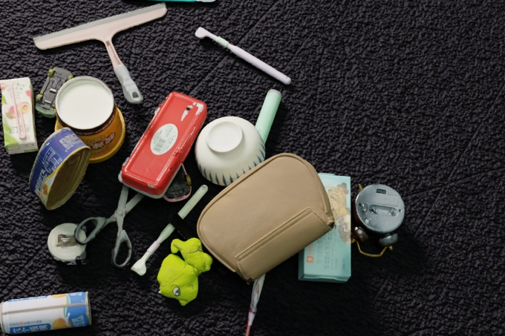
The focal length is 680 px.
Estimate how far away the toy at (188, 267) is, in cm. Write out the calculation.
Edges: (198, 238), (168, 298)
Actual size across the line of sight ≈ 10.6 cm
Size in the image = √((198 − 168)² + (298 − 238)²) = 67 px
Distance from the camera = focal length × actual size ÷ size in the image = 680 × 10.6 ÷ 67 = 107.6 cm
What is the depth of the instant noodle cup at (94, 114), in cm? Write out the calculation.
Edges: (91, 76), (91, 163)
Actual size across the line of sight ≈ 14.2 cm
Size in the image = 163 − 76 = 87 px
Distance from the camera = focal length × actual size ÷ size in the image = 680 × 14.2 ÷ 87 = 111.0 cm
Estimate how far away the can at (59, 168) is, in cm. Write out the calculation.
Edges: (77, 136), (40, 201)
Actual size across the line of sight ≈ 11.9 cm
Size in the image = √((77 − 40)² + (201 − 136)²) = 75 px
Distance from the camera = focal length × actual size ÷ size in the image = 680 × 11.9 ÷ 75 = 107.9 cm
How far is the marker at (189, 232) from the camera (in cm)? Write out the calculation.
Edges: (189, 213), (228, 277)
Actual size across the line of sight ≈ 12.1 cm
Size in the image = √((228 − 189)² + (277 − 213)²) = 75 px
Distance from the camera = focal length × actual size ÷ size in the image = 680 × 12.1 ÷ 75 = 109.7 cm
